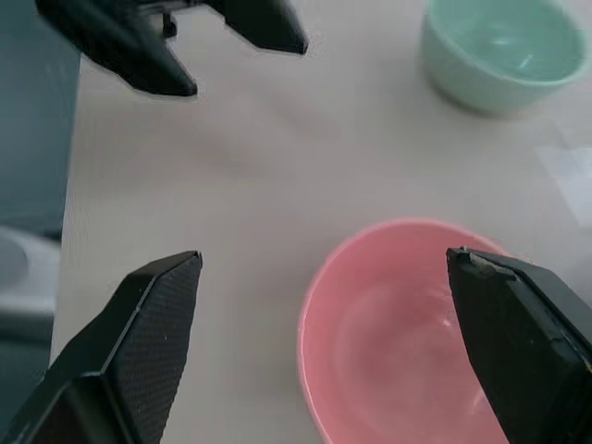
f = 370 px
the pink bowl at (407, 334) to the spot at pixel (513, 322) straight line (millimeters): 158
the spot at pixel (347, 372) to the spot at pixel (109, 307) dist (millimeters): 162
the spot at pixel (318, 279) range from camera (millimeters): 179
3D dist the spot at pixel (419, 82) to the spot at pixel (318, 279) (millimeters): 225
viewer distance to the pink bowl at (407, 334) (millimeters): 217
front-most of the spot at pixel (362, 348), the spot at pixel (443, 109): spot at pixel (362, 348)
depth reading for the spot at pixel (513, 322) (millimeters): 69
